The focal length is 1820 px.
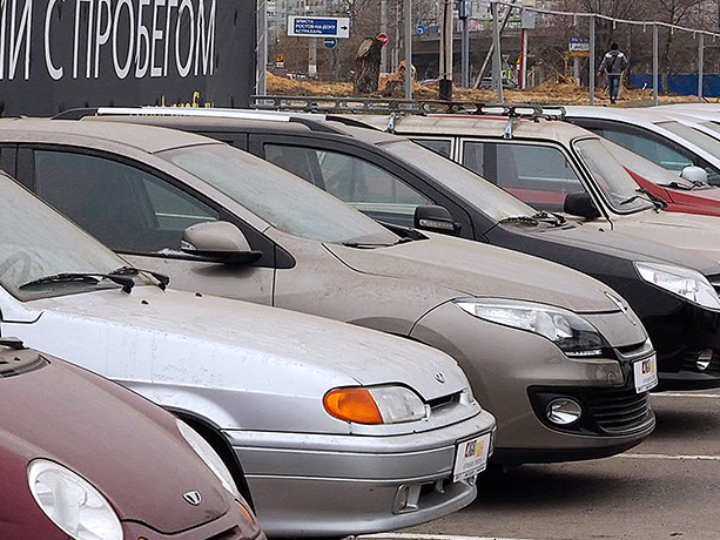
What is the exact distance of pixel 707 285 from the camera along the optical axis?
9.41m

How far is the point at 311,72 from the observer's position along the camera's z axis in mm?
27891

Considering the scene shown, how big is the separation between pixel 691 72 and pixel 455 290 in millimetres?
36228

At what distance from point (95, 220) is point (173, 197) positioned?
362 mm

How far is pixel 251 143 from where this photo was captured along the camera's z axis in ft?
29.4

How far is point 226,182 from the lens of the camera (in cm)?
764

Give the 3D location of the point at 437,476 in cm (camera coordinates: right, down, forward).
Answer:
(25, 68, 596)

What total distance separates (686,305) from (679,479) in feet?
3.80

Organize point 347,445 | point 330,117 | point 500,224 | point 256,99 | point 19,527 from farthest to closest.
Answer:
point 256,99 → point 330,117 → point 500,224 → point 347,445 → point 19,527

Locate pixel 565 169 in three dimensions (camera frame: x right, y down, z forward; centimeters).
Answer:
(128, -63, 1126)

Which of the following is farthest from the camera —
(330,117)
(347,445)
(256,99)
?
(256,99)

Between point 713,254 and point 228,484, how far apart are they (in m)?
6.43

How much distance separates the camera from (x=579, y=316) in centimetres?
765

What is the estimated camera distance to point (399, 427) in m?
5.88

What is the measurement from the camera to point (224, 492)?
472 centimetres

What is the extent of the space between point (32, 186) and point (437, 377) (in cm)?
216

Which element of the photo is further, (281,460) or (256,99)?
(256,99)

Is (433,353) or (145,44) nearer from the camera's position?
(433,353)

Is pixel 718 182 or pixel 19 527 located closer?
pixel 19 527

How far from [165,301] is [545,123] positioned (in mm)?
5772

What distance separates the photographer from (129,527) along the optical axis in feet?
14.0

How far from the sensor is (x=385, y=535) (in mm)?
7377

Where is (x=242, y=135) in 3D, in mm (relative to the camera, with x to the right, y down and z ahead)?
(-577, -662, 8972)
